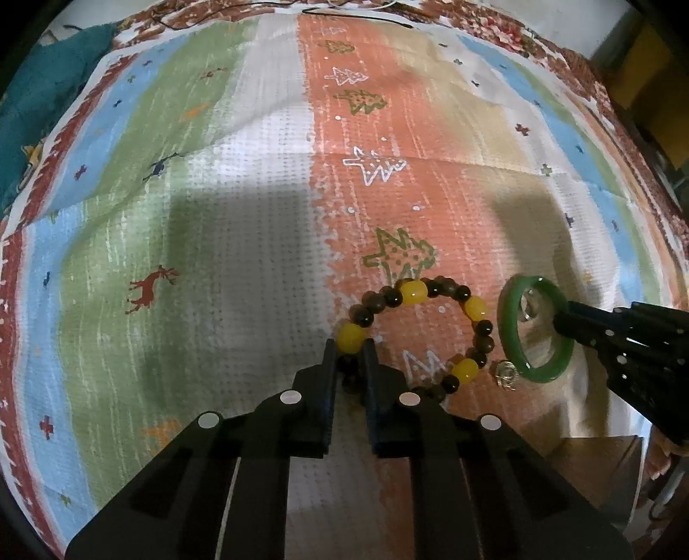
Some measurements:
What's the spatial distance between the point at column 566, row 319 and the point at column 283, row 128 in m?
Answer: about 0.234 meters
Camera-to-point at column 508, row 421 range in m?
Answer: about 0.120 meters
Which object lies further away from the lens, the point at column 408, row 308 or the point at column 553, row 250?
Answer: the point at column 553, row 250
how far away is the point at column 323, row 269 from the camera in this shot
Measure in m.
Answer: about 0.134 meters
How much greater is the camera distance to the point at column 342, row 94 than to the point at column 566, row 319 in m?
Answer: about 0.036 meters
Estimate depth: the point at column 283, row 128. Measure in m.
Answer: about 0.153 meters
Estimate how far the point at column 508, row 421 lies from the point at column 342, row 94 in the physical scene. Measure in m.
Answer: about 0.259 meters
